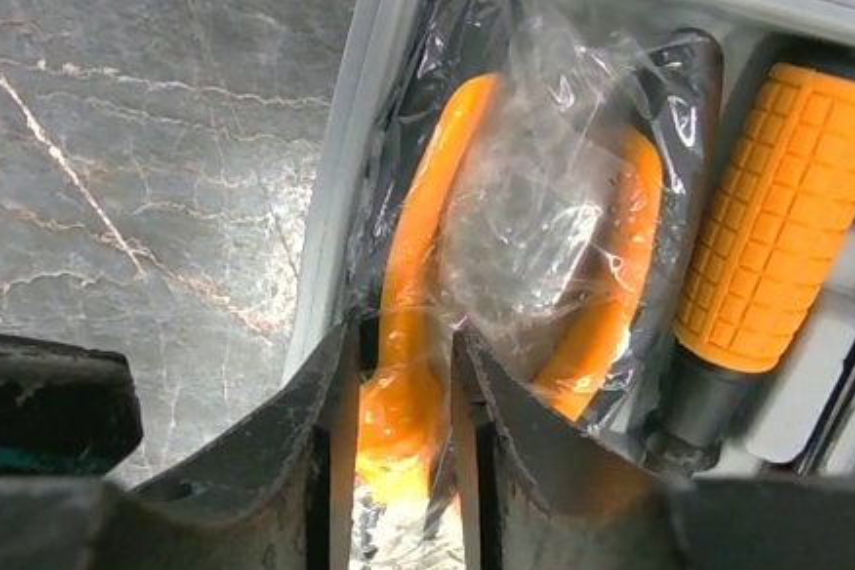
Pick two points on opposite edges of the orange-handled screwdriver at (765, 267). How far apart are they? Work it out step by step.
True span ≈ 2.2 cm
Endpoints: (698, 239), (818, 290)
Span in the image = √((818 − 698)² + (290 − 239)²) = 130 px
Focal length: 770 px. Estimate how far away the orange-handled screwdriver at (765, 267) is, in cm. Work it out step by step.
Depth = focal length × true span ÷ span in the image = 770 × 2.2 ÷ 130 = 13.0 cm
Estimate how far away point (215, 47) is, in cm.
16.1
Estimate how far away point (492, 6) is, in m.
0.125
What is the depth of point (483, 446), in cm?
11.3
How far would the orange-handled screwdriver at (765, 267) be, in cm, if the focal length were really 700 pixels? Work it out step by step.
Depth = focal length × true span ÷ span in the image = 700 × 2.2 ÷ 130 = 11.8 cm
